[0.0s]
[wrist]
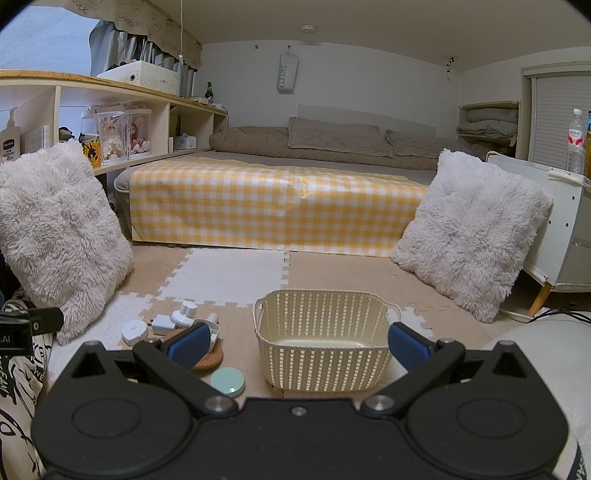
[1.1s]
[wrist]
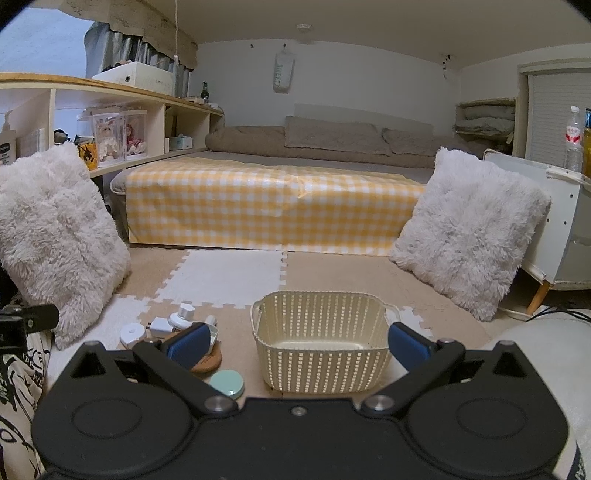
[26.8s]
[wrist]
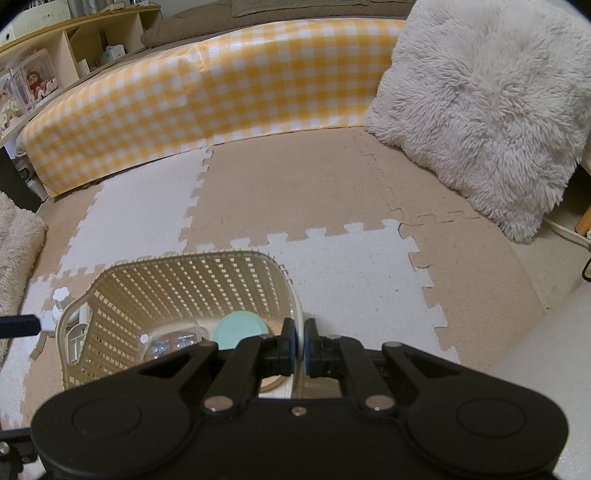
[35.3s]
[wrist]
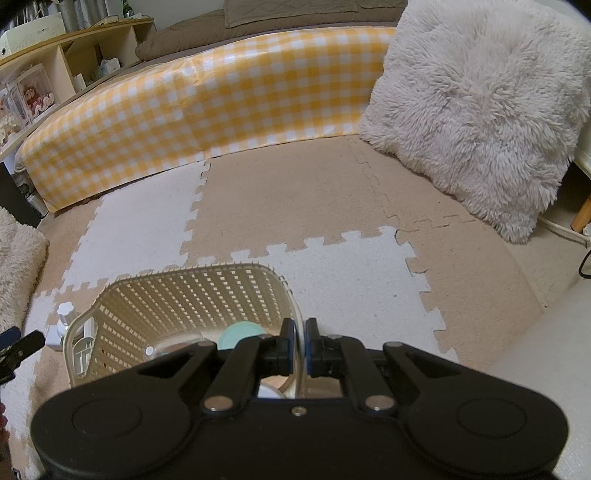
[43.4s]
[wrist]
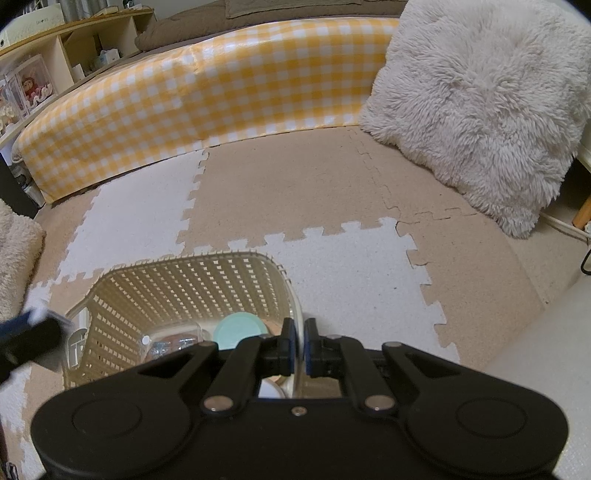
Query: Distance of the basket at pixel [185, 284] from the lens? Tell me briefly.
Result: Depth: 0.21 metres.
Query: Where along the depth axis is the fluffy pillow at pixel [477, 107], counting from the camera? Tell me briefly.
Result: Approximately 0.25 metres.
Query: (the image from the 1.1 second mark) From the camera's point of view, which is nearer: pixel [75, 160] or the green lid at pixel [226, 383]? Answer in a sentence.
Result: The green lid at pixel [226, 383] is the nearer one.
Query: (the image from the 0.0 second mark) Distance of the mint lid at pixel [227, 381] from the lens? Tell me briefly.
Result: About 0.35 metres from the camera.
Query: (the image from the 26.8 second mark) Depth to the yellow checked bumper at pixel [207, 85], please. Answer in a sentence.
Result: I'd say 0.40 metres.
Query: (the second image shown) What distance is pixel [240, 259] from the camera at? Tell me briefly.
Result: Roughly 0.75 metres.
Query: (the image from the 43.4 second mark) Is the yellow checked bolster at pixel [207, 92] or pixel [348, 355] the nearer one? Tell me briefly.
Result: Pixel [348, 355], I think.
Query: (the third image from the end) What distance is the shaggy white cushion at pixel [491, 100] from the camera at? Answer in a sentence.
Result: The depth is 0.23 metres.
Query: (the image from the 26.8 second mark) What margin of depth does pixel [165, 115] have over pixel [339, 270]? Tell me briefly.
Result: By about 0.14 metres.
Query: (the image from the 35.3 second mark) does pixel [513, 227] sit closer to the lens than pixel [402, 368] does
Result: No
